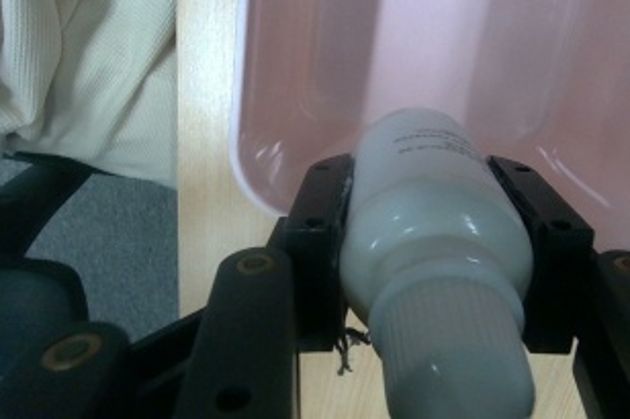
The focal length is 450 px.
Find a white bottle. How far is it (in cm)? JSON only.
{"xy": [436, 250], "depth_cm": 6.8}
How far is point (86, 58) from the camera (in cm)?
27.0
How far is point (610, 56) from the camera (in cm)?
21.8
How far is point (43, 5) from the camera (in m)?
0.24
